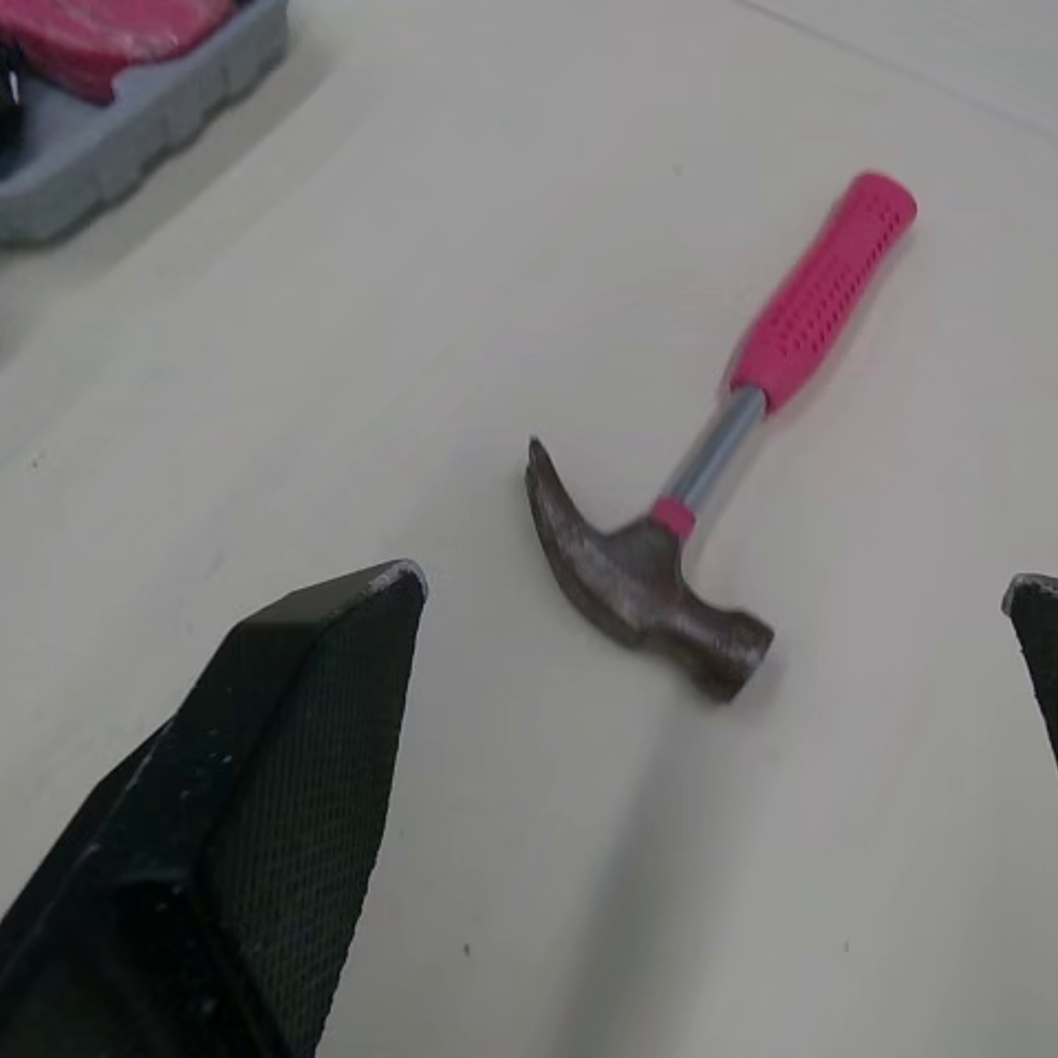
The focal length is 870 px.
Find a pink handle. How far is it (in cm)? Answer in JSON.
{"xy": [803, 320], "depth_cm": 23.3}
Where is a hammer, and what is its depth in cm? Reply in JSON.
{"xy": [622, 578], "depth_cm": 18.9}
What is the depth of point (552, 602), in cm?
19.0
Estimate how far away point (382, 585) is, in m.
0.087
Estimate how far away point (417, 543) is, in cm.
19.0
